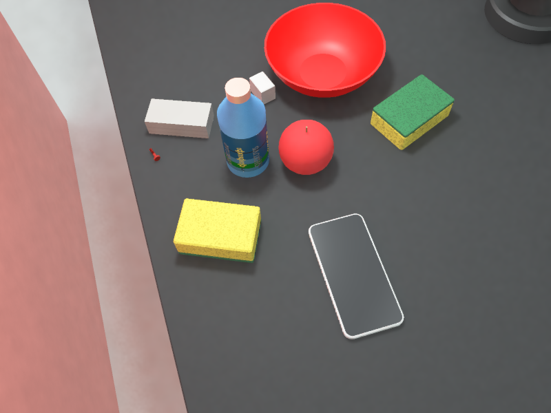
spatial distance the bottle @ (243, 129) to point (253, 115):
2.1 centimetres
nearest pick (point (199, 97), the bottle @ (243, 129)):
the bottle @ (243, 129)
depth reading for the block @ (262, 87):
78.8 centimetres
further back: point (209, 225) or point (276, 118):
point (276, 118)
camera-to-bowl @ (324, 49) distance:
85.6 centimetres
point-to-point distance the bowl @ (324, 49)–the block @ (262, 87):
14.3 centimetres
